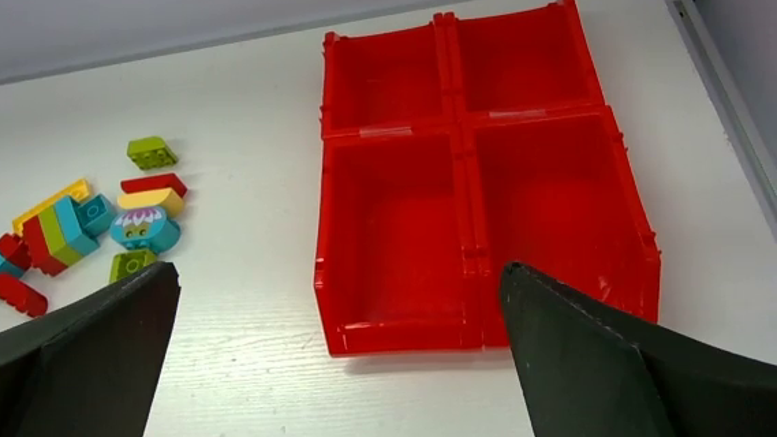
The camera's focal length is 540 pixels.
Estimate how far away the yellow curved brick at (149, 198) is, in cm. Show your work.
Actual span: about 6.2 cm
Opposite edges: (124, 195), (183, 204)
Span in pixels = sqrt((183 - 124)^2 + (204 - 195)^2) = 60 px
Distance = focal length * actual span / span in pixels = 540 * 6.2 / 60 = 55.8 cm
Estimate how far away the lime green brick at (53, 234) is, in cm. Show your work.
Actual span: about 6.6 cm
Opposite edges: (41, 213), (72, 264)
Span in pixels = sqrt((72 - 41)^2 + (264 - 213)^2) = 60 px
Distance = focal length * actual span / span in pixels = 540 * 6.6 / 60 = 59.4 cm
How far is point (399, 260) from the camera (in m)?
0.48
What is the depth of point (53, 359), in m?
0.09
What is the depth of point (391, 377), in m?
0.43
